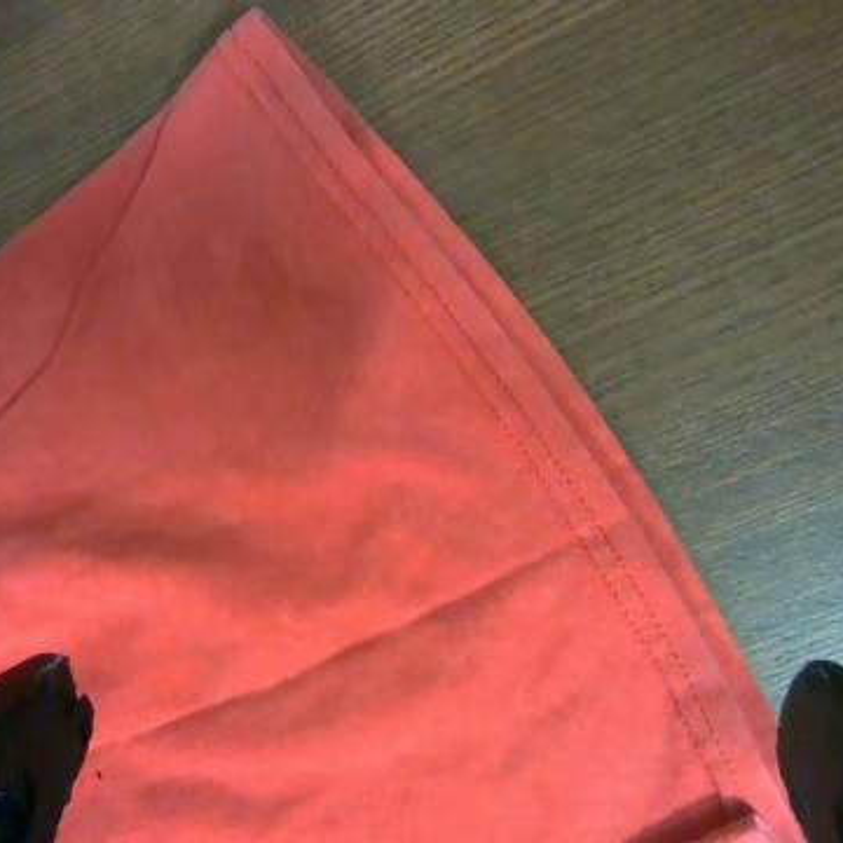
Q: The fabric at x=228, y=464: how far in front of the fingers, along the direction the hand points, in m?
A: 0.114 m
Q: Please report the left/right offset of the fabric from the gripper. Use m.
A: left by 0.057 m
